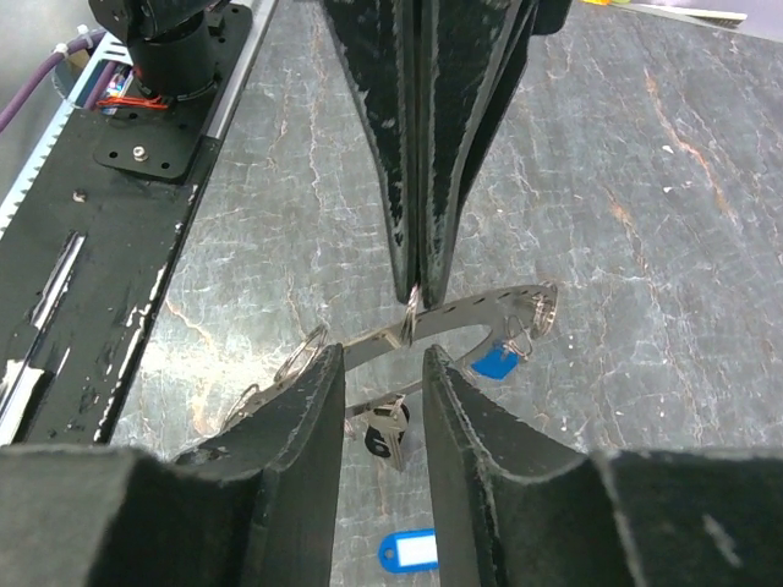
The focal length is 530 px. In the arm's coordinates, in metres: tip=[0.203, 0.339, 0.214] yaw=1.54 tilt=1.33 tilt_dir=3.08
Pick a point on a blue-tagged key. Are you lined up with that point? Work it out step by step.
Blue-tagged key: at (408, 553)
Going straight down, the gripper lands at: (341, 459)
Error right in the image ~ 0.041 m
Error up in the image ~ -0.054 m
Image right, in the arm's axes = (cos(yaw), sin(yaw)) = (cos(1.54), sin(1.54)) = (0.031, 1.000)
Image up, in the arm's axes = (-sin(yaw), cos(yaw)) = (-1.000, 0.031)
Move = error right * image right + error up * image up = 0.041 * (0.031, 1.000) + (-0.054) * (-1.000, 0.031) = (0.055, 0.039) m
Target = tip + move = (0.203, 0.339) + (0.055, 0.039) = (0.258, 0.378) m
Distance to move = sqrt(0.055**2 + 0.039**2) = 0.067 m
Lined up (within 0.02 m)? 0.067 >= 0.02, so no
